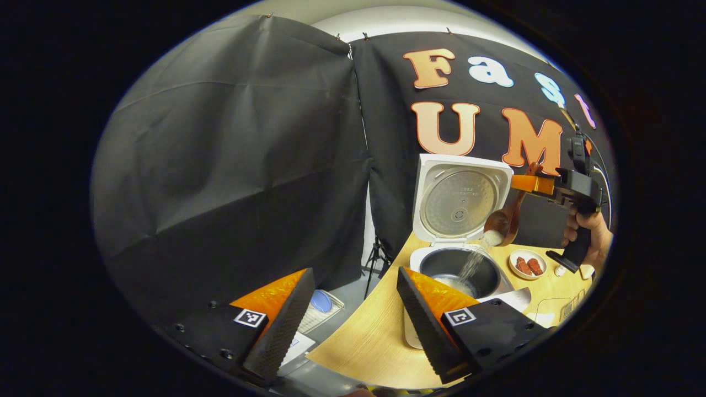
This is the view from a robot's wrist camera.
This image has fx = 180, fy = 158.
(1) Where along the depth axis is the spot at (445, 279), counting from the camera?
Solution: roughly 39.8 cm
(2) How far from the spot at (402, 200) is the white rice cooker @ (441, 264)?
Solution: roughly 62.0 cm
(3) Say the depth of the white rice cooker @ (441, 264).
Solution: roughly 40.4 cm
(4) How much distance separates the camera from the spot at (278, 189)?
Solution: roughly 54.7 cm
(5) Between the spot at (391, 226) and the spot at (306, 107), how far is it?
Solution: roughly 88.7 cm
(6) Tell me how far into the scene the spot at (306, 107) sits, measured from the camera.
Solution: roughly 57.5 cm
(7) From this vantage point, how far off is the spot at (402, 200)?
Solution: roughly 98.9 cm
(8) How far from the camera would you say the spot at (381, 139) is?
Solution: roughly 92.1 cm
